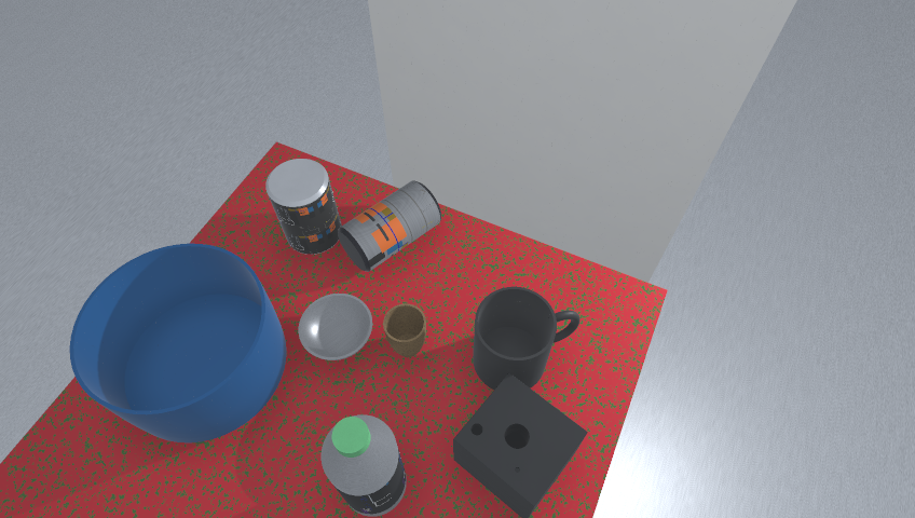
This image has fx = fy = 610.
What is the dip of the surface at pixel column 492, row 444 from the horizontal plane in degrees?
0°
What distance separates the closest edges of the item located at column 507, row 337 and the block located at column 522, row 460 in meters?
0.006 metres
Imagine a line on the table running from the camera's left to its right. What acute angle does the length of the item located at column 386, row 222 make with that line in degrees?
41°
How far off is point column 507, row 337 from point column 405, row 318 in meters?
0.125 metres
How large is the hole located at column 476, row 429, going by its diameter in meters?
0.012 metres
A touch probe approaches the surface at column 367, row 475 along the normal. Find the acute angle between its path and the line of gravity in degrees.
59°
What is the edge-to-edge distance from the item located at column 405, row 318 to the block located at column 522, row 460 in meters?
0.103 metres
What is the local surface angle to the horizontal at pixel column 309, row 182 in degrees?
0°
